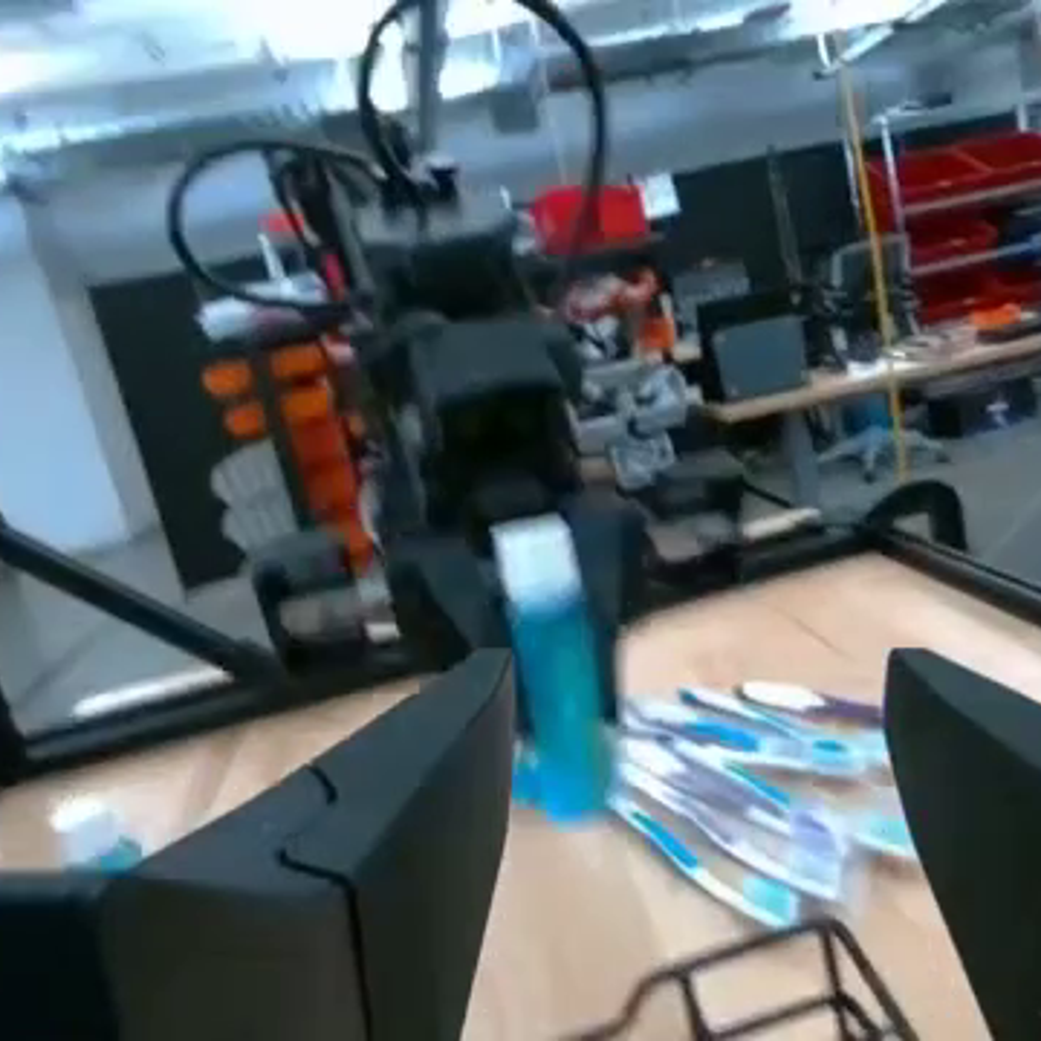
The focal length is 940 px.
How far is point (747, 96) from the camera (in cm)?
526.2
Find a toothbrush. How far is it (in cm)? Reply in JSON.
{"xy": [761, 897], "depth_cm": 38.7}
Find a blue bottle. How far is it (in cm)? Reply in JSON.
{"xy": [536, 562], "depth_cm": 28.3}
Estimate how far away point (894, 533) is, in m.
0.80
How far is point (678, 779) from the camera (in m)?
0.49
